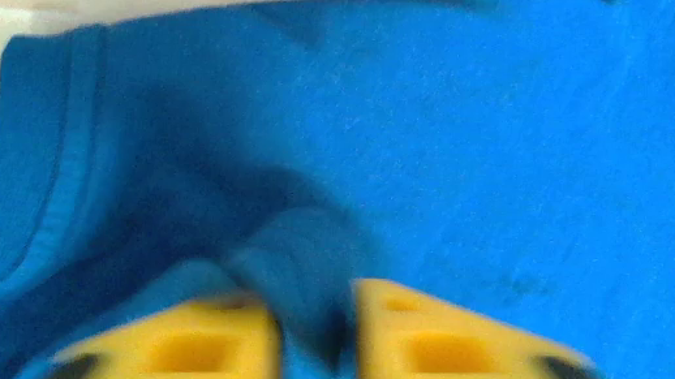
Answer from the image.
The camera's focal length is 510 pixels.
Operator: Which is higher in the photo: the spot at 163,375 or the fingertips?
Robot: The fingertips.
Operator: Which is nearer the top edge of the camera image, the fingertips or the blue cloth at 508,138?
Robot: The blue cloth at 508,138.
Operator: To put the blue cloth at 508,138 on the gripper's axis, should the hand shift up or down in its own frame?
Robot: Down.
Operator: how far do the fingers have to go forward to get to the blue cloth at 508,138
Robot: Approximately 4.7 in.
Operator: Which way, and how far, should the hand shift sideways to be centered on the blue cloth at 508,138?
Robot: Right: 3.1 in.
